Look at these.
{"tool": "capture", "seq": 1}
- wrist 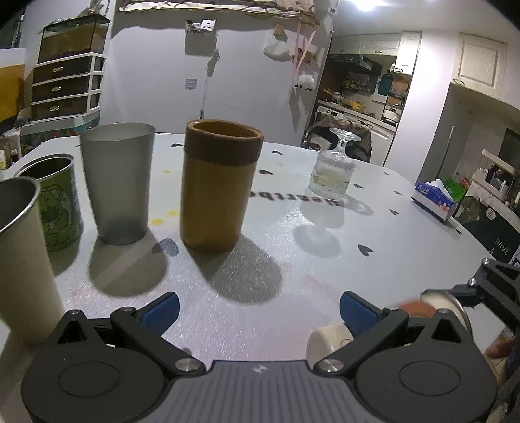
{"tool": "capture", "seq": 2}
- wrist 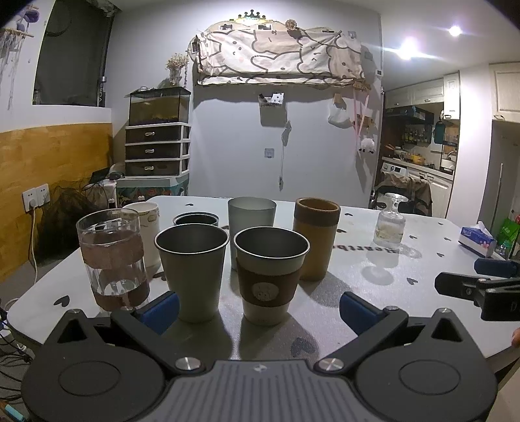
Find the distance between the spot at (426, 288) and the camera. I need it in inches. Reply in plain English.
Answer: Somewhere near 14.6 inches.
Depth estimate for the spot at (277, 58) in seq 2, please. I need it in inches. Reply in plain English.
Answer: 43.0 inches or so.
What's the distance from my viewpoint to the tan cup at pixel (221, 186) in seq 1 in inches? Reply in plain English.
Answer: It's about 8.2 inches away.
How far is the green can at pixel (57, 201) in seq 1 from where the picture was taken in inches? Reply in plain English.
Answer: Roughly 6.8 inches.
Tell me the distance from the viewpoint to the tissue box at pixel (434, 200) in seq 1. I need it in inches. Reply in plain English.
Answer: The tissue box at pixel (434, 200) in seq 1 sits about 20.2 inches away.
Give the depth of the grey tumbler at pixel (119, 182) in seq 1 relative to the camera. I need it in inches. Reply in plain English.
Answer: I'd say 7.5 inches.
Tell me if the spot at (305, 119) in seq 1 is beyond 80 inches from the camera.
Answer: No
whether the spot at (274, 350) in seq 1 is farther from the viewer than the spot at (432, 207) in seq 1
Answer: No
